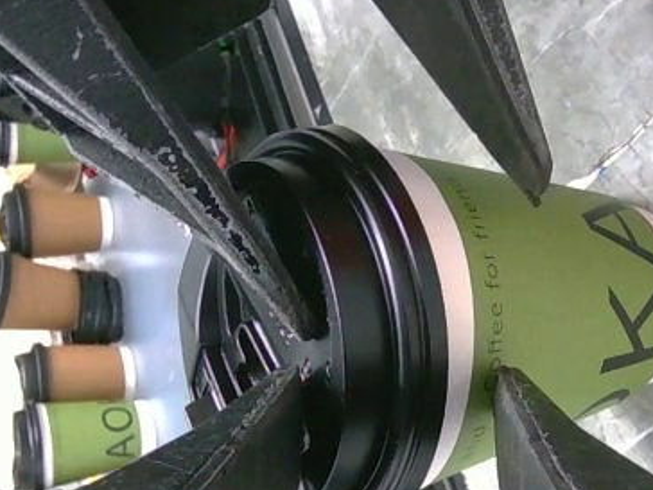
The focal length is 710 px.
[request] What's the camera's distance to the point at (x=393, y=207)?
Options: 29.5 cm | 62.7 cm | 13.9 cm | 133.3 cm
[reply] 13.9 cm
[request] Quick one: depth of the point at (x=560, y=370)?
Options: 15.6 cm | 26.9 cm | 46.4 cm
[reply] 15.6 cm
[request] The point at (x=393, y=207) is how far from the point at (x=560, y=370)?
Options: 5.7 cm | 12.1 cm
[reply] 5.7 cm
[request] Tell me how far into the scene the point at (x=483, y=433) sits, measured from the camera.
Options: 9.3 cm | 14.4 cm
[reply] 14.4 cm
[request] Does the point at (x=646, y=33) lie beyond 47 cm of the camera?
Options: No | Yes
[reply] No
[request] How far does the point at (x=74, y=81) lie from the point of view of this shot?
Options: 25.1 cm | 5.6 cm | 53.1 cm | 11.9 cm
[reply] 11.9 cm
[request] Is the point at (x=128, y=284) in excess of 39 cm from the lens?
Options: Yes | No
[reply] Yes
